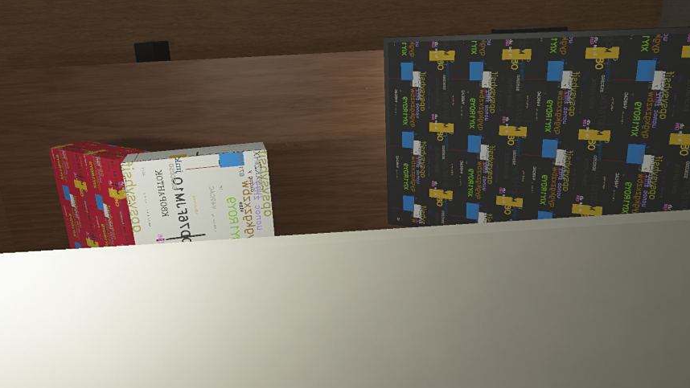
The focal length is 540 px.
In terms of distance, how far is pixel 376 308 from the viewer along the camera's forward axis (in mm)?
417

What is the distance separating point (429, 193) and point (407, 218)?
0.074 metres

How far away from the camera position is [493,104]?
2.988 feet

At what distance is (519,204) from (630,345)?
51.4 centimetres

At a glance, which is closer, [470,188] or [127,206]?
[127,206]

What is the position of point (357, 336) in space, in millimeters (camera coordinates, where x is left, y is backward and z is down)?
(-10, -424, 112)

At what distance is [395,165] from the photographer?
3.389 feet

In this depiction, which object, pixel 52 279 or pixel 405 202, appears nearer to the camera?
pixel 52 279

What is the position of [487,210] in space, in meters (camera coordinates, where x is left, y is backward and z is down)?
(-0.258, -0.970, 0.030)

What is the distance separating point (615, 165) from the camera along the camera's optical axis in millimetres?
847

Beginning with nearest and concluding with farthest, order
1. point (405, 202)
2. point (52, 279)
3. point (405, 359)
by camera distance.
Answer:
point (52, 279) → point (405, 359) → point (405, 202)

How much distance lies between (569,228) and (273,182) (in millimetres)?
1116

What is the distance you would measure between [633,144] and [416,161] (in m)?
0.358

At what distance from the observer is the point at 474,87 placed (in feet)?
3.009

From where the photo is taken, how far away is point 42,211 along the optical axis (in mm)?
1449

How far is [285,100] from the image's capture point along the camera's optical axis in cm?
139.4

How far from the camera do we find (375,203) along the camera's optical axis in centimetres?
149.3

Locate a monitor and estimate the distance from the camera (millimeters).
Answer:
[544, 124], 881 millimeters
